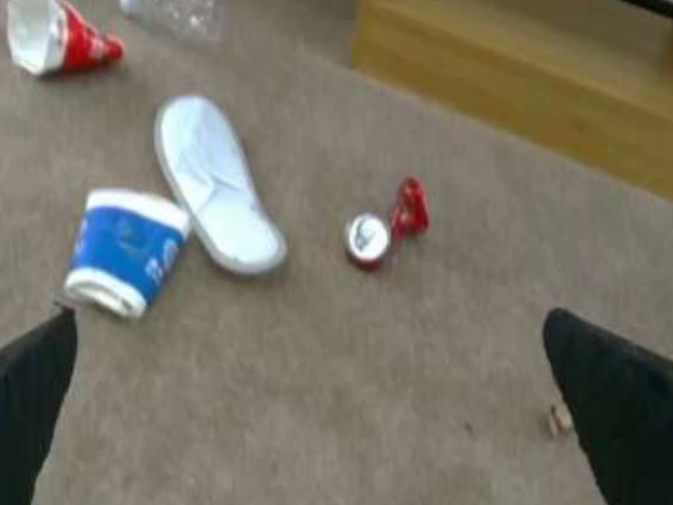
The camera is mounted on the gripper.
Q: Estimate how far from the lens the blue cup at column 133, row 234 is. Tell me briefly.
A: Close to 59.1 cm.
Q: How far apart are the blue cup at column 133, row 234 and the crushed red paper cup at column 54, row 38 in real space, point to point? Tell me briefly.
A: Somewhere around 29.3 cm.
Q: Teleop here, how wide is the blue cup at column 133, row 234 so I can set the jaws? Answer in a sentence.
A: I'd put it at 9.9 cm.
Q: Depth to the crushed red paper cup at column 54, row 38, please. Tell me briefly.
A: Roughly 73.8 cm.
